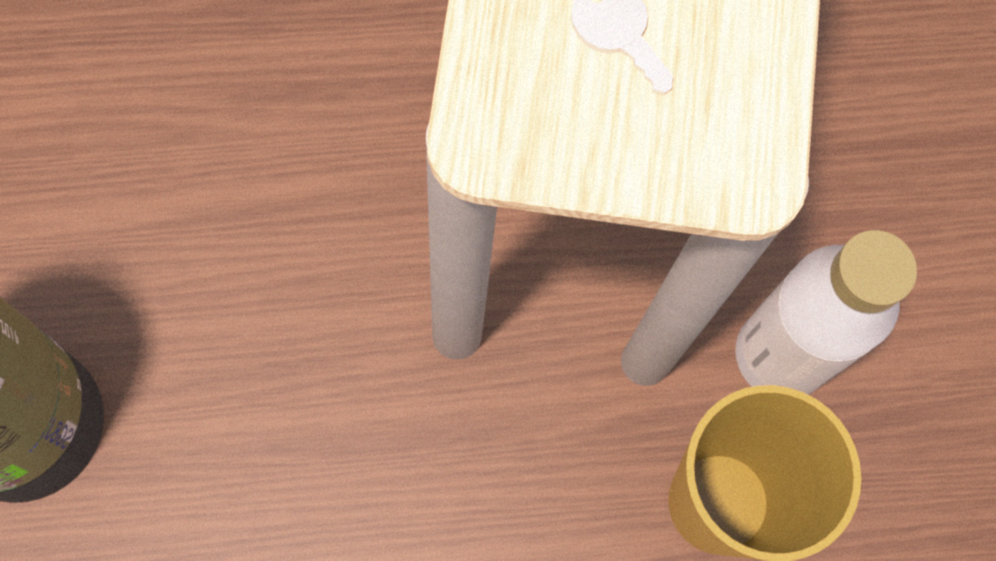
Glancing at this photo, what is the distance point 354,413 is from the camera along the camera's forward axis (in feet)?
2.03

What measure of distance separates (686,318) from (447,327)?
117mm

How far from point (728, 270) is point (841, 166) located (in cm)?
25.0

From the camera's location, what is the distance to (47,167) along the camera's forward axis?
64.7 cm

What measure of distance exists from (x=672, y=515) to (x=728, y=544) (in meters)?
0.10

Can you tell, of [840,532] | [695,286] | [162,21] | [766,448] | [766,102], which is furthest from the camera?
[162,21]

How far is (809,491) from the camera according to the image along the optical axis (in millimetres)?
558

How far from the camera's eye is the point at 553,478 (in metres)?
0.61

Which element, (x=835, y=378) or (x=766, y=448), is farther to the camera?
(x=835, y=378)

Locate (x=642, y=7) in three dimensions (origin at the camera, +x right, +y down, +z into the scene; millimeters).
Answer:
(45, -85, 402)

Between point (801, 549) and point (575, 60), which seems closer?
point (575, 60)

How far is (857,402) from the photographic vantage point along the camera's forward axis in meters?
0.63

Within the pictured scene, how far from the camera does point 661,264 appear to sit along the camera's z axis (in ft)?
2.12

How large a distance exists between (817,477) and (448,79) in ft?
0.85

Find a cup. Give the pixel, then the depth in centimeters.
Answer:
(766, 477), 60.4 centimeters

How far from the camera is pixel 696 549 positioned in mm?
607

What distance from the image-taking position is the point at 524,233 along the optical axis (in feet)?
2.12

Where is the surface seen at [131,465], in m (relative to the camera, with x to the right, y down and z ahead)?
(-0.172, 0.087, 0.607)
